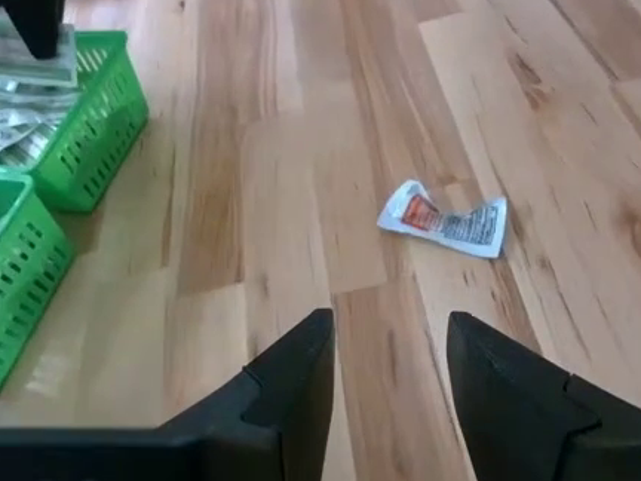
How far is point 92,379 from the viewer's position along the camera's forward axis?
0.247m

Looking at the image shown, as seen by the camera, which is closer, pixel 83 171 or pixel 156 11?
pixel 83 171

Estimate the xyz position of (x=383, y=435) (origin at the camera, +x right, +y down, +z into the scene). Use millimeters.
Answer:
(27, 82, 197)

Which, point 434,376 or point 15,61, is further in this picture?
point 15,61

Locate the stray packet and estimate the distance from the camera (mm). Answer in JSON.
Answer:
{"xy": [442, 220], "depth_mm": 244}

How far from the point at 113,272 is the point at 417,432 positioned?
190 millimetres

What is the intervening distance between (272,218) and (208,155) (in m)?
0.073

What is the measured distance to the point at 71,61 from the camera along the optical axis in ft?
0.953

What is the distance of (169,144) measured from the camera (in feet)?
1.079

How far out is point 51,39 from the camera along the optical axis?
0.913 feet

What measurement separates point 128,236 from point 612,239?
0.860 feet

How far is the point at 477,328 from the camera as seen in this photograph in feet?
0.302

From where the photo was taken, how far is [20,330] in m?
0.261

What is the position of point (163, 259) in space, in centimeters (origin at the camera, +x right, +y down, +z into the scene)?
(-8.7, 1.1, 27.7)

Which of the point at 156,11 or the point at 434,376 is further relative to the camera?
the point at 156,11

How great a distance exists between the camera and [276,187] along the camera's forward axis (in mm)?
285

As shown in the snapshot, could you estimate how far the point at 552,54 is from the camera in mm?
289
